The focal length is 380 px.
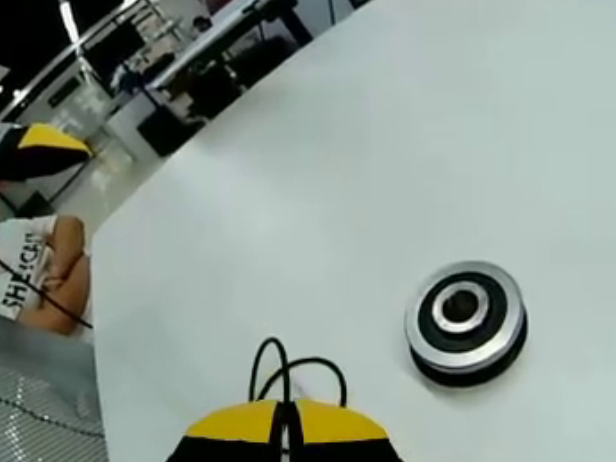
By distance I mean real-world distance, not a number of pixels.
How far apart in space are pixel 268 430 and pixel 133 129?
12.714ft

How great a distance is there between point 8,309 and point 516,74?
3.131ft

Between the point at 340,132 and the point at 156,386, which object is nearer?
the point at 156,386

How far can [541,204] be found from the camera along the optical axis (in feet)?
0.484

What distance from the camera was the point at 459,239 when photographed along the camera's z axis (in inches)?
6.38

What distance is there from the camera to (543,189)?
152mm

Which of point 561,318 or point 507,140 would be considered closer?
point 561,318

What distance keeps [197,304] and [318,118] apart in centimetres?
20.3

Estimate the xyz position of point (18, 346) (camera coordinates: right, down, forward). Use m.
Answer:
(-0.226, 0.096, 0.224)

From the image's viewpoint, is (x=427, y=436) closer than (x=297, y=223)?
Yes

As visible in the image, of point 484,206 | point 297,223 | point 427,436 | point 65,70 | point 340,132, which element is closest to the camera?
point 427,436

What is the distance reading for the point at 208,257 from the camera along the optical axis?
10.57 inches

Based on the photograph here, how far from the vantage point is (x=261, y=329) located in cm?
18.9

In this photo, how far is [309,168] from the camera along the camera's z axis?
0.282 m

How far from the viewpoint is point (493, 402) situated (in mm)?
106

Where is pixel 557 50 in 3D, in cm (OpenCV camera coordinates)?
(19.2, -13.2, 21.5)

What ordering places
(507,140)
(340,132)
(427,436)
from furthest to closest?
(340,132)
(507,140)
(427,436)

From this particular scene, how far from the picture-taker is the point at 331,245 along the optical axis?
0.208 meters

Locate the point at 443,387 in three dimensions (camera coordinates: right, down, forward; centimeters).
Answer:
(4.9, 5.6, 12.0)

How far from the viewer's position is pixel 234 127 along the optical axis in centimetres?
47.1

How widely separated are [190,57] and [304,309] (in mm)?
507

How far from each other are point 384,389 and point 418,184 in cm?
11.6

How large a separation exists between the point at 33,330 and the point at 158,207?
0.206 metres
